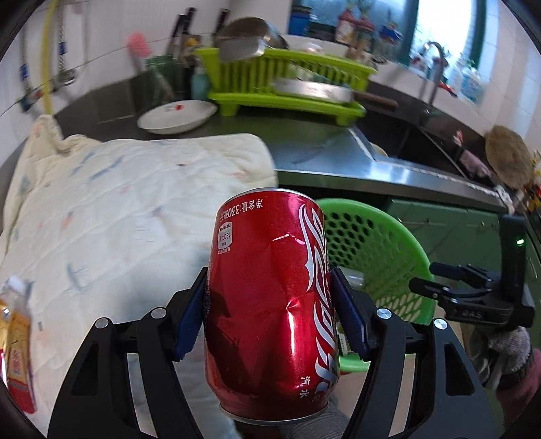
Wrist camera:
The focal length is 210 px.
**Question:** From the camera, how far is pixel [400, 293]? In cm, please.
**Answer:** 31.4 cm

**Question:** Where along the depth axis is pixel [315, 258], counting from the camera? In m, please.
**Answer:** 0.100 m

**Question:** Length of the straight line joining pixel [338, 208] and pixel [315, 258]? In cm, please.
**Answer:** 26.4 cm

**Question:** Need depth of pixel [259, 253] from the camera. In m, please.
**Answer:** 0.095 m

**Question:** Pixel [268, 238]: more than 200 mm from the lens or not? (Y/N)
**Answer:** N

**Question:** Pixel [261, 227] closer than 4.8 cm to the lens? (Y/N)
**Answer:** N

